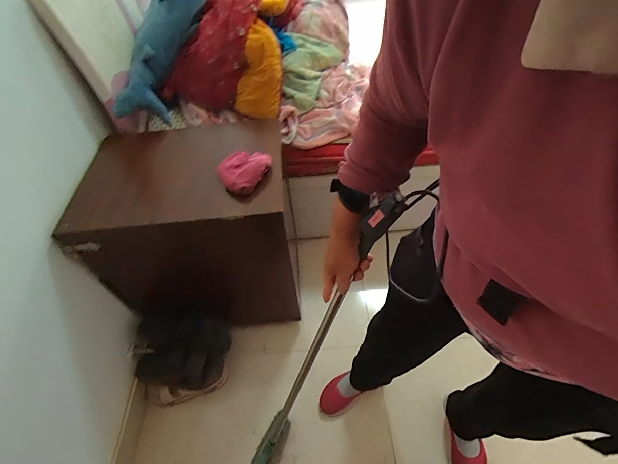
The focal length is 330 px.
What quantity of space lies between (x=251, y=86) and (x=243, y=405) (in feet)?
3.428

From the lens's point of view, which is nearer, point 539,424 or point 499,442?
point 539,424

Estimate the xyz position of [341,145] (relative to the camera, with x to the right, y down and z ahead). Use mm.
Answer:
(117, -311, 1186)

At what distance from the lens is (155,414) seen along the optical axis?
109.9 centimetres

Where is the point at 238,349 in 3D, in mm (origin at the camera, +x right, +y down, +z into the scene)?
(-251, 418, 1192)

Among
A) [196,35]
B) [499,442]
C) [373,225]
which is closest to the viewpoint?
[373,225]

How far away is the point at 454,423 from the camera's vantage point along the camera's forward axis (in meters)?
0.950

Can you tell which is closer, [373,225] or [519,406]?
[373,225]

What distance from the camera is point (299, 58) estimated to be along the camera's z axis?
3.737ft

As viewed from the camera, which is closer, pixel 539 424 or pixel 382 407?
pixel 539 424

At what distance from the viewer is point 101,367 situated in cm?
106.0

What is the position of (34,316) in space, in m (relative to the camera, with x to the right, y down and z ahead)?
(-0.805, 0.248, 0.975)

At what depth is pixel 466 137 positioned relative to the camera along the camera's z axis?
0.230 m

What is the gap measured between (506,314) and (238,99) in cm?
102.3

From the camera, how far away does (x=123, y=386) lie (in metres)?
1.112

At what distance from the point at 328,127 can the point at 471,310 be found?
93.8cm

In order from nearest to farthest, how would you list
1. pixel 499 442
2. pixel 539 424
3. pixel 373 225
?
pixel 373 225, pixel 539 424, pixel 499 442

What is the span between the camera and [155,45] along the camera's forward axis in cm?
109.1

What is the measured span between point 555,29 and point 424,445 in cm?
109.4

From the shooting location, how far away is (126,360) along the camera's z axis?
109.7cm

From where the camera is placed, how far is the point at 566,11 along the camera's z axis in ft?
0.431

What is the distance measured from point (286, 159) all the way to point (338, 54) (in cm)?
53.9

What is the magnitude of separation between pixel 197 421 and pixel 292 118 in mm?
1053
